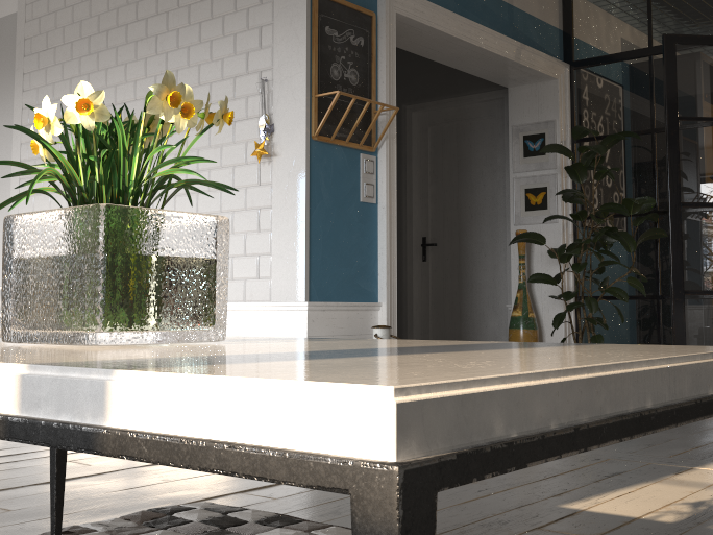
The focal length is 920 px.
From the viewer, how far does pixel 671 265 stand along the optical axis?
572 cm

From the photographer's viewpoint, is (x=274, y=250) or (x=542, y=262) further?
(x=542, y=262)

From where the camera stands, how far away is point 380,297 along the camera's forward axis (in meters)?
4.95

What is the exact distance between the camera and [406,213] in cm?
782

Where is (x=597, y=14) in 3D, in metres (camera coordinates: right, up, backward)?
(1.76, 1.85, -6.59)

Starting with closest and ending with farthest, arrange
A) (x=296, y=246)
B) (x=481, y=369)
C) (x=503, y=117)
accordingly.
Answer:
(x=481, y=369) → (x=296, y=246) → (x=503, y=117)

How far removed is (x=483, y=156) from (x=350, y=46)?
283cm

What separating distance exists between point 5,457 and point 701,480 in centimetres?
254

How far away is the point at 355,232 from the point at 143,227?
145 inches

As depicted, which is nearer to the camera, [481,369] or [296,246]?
[481,369]

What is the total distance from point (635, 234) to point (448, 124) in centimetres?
219

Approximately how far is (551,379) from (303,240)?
387 centimetres

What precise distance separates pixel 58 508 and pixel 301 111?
2931 millimetres

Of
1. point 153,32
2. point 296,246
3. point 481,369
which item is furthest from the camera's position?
point 153,32

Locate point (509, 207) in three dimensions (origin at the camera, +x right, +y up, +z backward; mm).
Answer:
(1197, 474, -7179)

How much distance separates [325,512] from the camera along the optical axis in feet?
8.47

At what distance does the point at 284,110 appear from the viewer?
4.65 m

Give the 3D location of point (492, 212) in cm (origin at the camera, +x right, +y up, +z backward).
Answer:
(109, 44, -737)

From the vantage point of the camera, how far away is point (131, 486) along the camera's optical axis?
298cm

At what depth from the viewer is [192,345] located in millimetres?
1190

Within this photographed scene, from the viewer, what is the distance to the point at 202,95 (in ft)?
16.6

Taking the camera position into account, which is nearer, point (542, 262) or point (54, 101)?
point (54, 101)

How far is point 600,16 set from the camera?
657 cm
